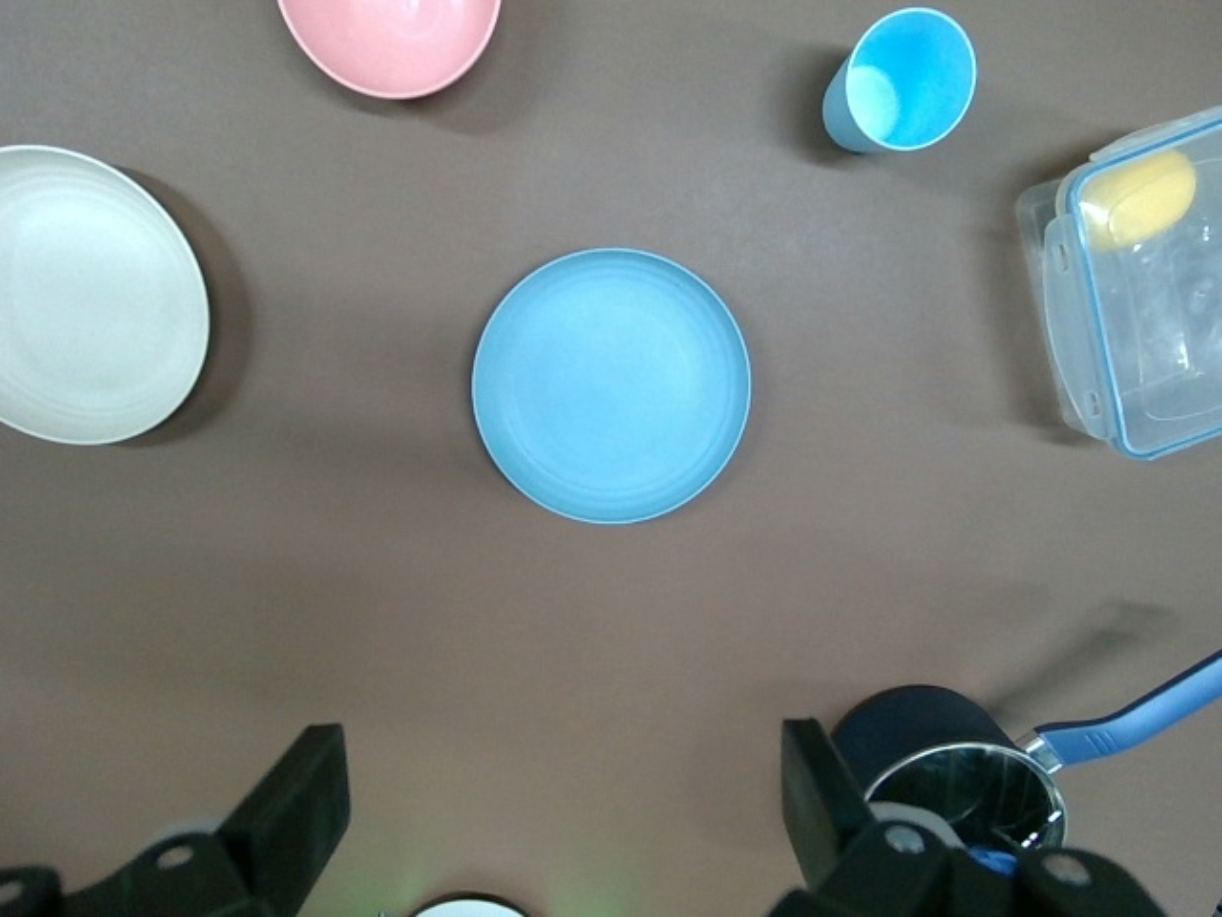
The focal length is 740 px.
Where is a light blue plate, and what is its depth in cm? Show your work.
Pixel: (611, 384)
Edges: (470, 386), (751, 386)
Apparent size = 751 - 470 = 281 px
Physical size ≈ 20.5 cm
Distance from the camera = focal length * physical size / apparent size = 740 * 20.5 / 281 = 54.0 cm
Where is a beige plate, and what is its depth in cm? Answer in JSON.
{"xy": [86, 297], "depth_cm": 50.6}
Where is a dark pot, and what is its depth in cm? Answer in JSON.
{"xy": [944, 765], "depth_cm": 59.4}
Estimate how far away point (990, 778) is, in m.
0.59
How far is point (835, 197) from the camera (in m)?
0.53
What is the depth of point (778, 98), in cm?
50.8
